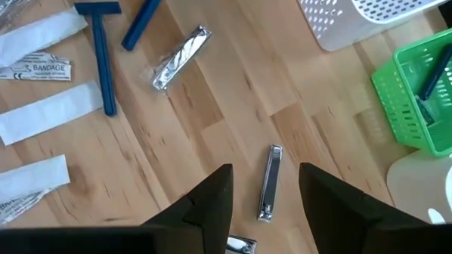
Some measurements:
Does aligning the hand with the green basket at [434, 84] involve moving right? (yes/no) Yes
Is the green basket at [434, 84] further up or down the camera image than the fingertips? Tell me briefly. In the camera image, the green basket at [434, 84] appears further up.
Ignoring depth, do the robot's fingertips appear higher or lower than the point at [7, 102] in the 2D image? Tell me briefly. In the 2D image, the robot's fingertips appear lower than the point at [7, 102].
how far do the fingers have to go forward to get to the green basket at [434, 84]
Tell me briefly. The axial distance from the jaws to the green basket at [434, 84] is 0.203 metres.
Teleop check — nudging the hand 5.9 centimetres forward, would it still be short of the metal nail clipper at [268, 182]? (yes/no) Yes
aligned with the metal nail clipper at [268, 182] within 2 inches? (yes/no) No
